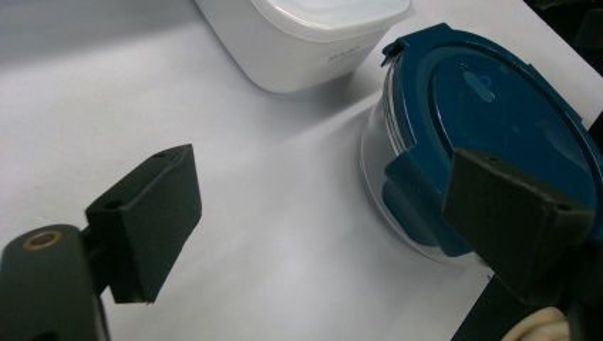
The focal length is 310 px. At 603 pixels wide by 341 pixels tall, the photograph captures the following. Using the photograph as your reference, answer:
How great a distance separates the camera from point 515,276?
72 mm

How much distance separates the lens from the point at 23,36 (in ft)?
0.53

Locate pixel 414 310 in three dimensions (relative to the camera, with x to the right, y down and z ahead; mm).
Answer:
(65, 81, 178)

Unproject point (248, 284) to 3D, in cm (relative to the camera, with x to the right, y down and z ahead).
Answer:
(-2.6, 5.6, 15.0)

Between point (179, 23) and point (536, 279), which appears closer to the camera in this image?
point (536, 279)

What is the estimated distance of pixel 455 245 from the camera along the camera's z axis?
4.98 inches

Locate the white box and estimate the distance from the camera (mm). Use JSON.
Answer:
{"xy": [306, 43], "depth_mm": 160}

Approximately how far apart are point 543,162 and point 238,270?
0.557 ft

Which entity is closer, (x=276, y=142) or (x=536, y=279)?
(x=536, y=279)

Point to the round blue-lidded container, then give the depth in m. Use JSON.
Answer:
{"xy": [491, 121], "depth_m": 0.162}

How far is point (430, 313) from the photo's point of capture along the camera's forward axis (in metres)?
0.18

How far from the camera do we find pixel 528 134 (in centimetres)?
17.0

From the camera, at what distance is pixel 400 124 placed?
145 millimetres

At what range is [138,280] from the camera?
0.07 m

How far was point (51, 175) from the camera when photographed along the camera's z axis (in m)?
0.14

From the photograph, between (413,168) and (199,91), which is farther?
(199,91)

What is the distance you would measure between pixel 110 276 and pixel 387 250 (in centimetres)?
15.5

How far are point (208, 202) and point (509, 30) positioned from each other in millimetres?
443

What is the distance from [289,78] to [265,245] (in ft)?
0.32
